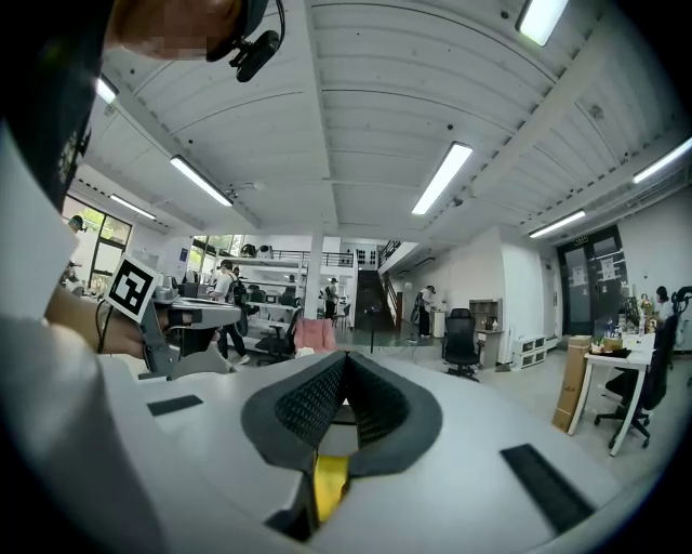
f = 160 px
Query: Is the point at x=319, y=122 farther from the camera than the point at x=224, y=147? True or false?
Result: False.
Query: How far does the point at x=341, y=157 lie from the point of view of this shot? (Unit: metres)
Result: 1.76 m.
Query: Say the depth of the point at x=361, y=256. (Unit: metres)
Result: 5.77 m.
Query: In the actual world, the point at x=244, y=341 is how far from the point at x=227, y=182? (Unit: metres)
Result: 2.91 m.
